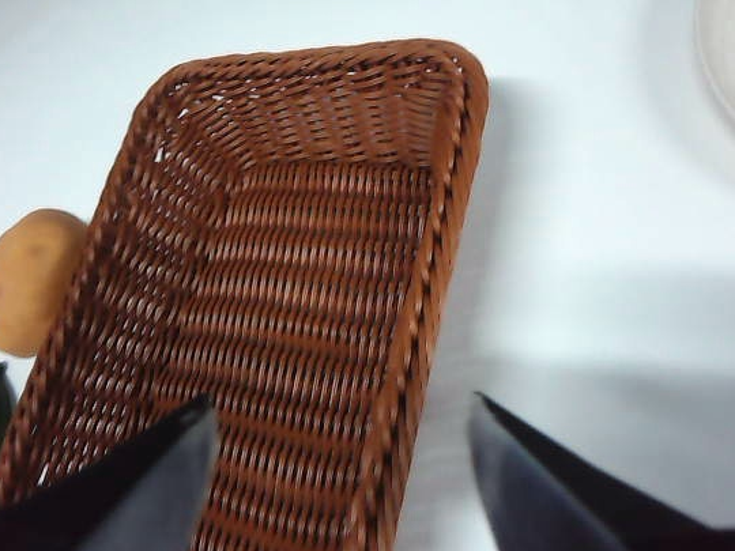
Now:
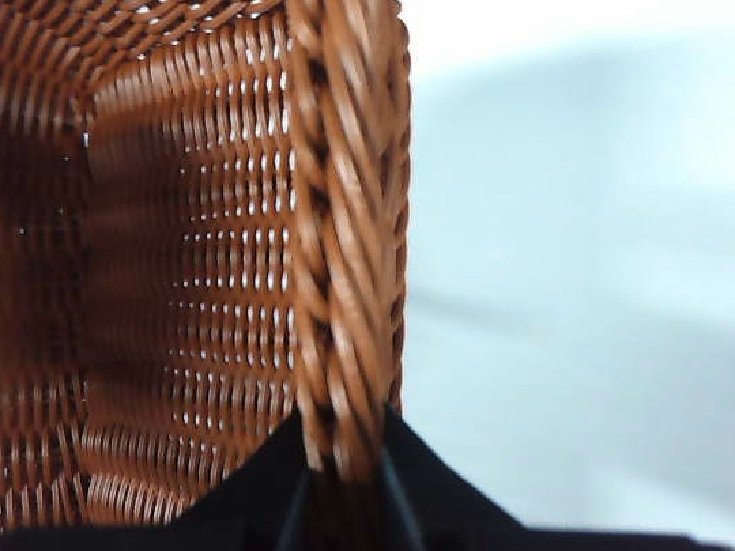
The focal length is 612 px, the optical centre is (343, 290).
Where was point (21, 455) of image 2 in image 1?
out of view
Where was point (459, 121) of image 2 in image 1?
hidden
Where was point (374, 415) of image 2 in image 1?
on the gripper
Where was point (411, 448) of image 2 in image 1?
on the gripper
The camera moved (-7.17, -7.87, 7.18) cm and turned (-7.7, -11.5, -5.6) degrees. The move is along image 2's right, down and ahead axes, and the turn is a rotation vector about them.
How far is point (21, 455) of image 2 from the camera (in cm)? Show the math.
In image 1: out of view, so can't triangulate
Depth by eye ≈ 24.0 cm
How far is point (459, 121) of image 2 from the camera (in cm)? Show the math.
In image 1: hidden, so can't triangulate
Depth by eye ≈ 33.6 cm
